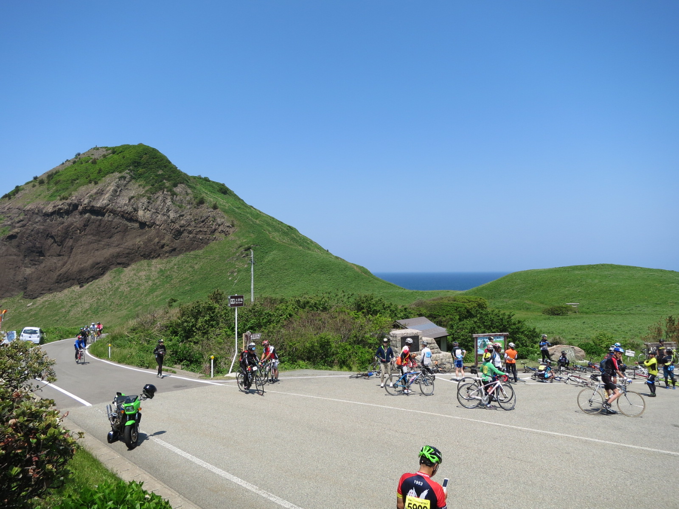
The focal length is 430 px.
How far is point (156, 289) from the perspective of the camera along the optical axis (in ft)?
238

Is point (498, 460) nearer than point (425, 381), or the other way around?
point (498, 460)

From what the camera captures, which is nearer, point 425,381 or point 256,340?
point 425,381

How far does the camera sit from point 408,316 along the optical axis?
34.2 m

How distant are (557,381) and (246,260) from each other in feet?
211

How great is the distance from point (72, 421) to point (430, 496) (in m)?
11.1

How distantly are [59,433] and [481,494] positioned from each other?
6276mm

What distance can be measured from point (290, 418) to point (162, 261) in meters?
73.9

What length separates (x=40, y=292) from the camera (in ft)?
245

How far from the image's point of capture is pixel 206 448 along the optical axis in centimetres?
916

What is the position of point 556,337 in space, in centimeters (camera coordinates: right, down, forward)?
(1747, 666, 3428)

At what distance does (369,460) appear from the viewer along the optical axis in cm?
841

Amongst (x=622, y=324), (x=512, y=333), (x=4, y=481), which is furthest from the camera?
(x=622, y=324)

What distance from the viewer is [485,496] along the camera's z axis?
22.8 ft

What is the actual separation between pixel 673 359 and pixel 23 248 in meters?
92.5

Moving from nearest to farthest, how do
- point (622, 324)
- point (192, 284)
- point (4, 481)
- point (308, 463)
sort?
point (4, 481)
point (308, 463)
point (622, 324)
point (192, 284)

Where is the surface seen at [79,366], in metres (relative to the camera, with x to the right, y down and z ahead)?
(-14.88, 6.44, 24.38)

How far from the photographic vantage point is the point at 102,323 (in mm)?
64500

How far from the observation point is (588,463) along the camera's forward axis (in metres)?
8.45

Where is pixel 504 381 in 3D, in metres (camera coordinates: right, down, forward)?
(5.44, 4.19, 14.02)

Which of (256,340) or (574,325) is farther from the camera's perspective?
(574,325)

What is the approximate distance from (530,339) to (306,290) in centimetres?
3992

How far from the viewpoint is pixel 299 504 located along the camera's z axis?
671 cm
